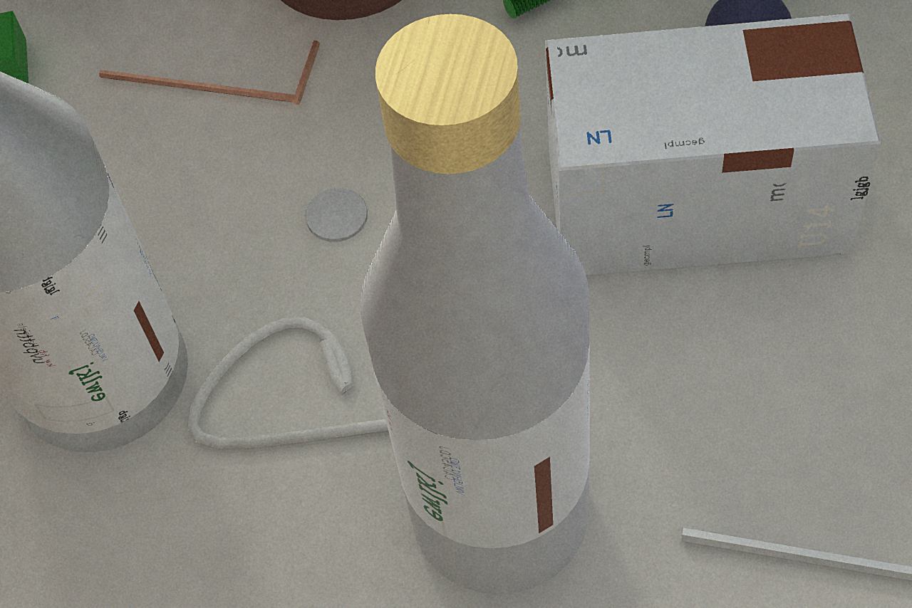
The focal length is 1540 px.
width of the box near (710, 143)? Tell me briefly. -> Something like 10.8 centimetres.
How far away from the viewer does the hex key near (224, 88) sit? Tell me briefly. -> Approximately 62.0 centimetres.
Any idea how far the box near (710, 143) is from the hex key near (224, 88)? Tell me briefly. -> About 21.2 centimetres, straight-line.
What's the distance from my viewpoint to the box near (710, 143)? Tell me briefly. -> About 50.9 centimetres from the camera.
